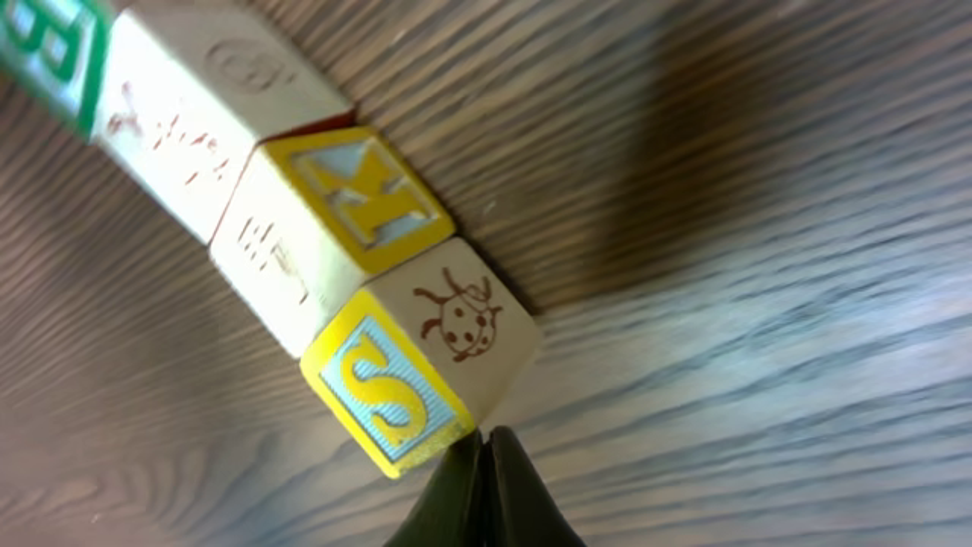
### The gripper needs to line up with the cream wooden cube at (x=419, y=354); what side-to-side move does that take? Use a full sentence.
The horizontal offset in the image from the tool tip to the cream wooden cube at (x=419, y=354) is 0.4 in to the left.

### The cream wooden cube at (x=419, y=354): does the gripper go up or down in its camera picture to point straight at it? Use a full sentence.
The gripper, to aim squarely at the cream wooden cube at (x=419, y=354), must move in the image up.

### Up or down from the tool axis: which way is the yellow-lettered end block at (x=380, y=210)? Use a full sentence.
In the gripper's own frame, pointing straight at the yellow-lettered end block at (x=380, y=210) requires the gripper to move up.

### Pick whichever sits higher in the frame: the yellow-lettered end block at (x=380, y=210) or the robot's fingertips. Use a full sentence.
In the frame, the yellow-lettered end block at (x=380, y=210) appears higher than the robot's fingertips.

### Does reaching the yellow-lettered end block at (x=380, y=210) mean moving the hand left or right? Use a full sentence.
The yellow-lettered end block at (x=380, y=210) is positioned to the gripper's left.

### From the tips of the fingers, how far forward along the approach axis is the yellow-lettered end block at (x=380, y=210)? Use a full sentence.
For the fingertips to be even with the yellow-lettered end block at (x=380, y=210), the arm must advance 0.9 in.

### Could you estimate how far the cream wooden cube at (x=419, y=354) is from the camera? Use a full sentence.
The estimated depth of the cream wooden cube at (x=419, y=354) from the camera is 3.5 in.

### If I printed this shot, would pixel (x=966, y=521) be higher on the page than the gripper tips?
No.

